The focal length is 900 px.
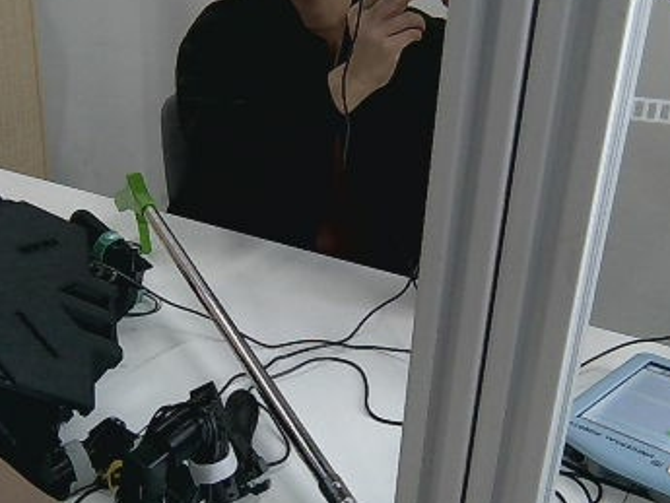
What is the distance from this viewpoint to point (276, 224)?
1.470m

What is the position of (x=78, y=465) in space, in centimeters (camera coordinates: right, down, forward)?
(-21.9, 18.2, 74.6)

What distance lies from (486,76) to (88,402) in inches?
20.55

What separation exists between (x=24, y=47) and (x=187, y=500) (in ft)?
6.512

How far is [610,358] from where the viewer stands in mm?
1027

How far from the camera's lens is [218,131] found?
4.771 feet

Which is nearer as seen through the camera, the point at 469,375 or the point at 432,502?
the point at 469,375

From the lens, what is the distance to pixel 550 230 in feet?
1.086

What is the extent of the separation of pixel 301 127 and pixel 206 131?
0.546ft

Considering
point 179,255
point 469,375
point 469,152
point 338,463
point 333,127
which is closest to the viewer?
point 469,152

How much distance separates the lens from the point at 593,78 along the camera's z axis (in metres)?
0.306

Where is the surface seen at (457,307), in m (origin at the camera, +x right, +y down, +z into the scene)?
(0.048, 0.022, 0.358)

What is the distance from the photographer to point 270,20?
4.657 feet

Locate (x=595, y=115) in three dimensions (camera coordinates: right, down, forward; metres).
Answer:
(0.086, -0.045, 0.308)

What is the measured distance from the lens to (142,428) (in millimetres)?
811

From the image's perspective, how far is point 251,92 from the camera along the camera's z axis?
1.419 m

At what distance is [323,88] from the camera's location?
139.9cm

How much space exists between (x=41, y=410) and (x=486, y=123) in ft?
1.739

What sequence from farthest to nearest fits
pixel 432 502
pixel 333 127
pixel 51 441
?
pixel 333 127 > pixel 51 441 > pixel 432 502

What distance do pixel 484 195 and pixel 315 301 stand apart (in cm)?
81.1

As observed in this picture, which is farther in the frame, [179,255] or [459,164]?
[179,255]

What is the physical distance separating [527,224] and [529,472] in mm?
103

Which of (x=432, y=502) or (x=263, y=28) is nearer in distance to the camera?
(x=432, y=502)
